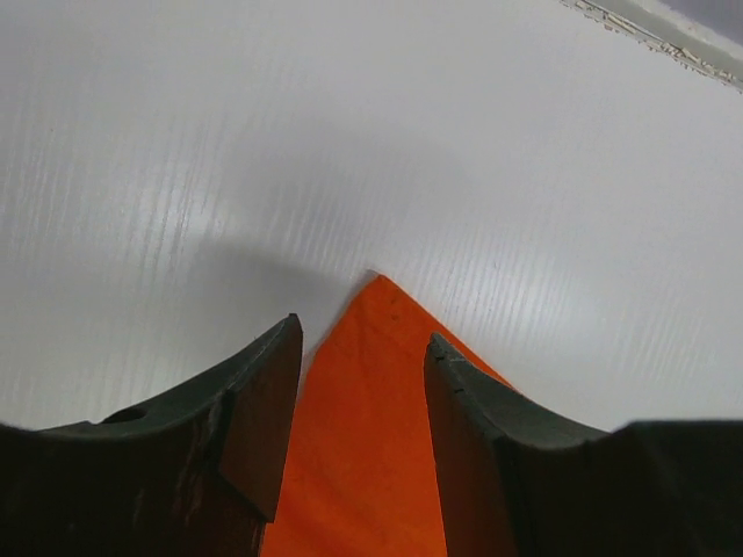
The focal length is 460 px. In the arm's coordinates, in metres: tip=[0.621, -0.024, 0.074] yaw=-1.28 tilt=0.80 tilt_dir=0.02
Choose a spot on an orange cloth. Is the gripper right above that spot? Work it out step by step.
Orange cloth: pixel (360, 493)
Spot straight below the gripper: (331, 316)
Gap right in the picture ≈ 0.012 m
Gap up in the picture ≈ -0.082 m
Picture right, in the arm's axes = (cos(yaw), sin(yaw)) = (cos(-1.28), sin(-1.28)) = (0.287, -0.958)
Picture up, in the arm's axes = (-sin(yaw), cos(yaw)) = (0.958, 0.287)
Move = gap right · picture right + gap up · picture up = 0.012 · (0.287, -0.958) + (-0.082) · (0.958, 0.287) = (-0.075, -0.035) m
New position = tip + move = (0.621, -0.024) + (-0.075, -0.035) = (0.546, -0.059) m
Distance to move = √((-0.075)² + (-0.035)²) = 0.083 m
Lined up (within 0.02 m)? 0.083 ≥ 0.02, so no
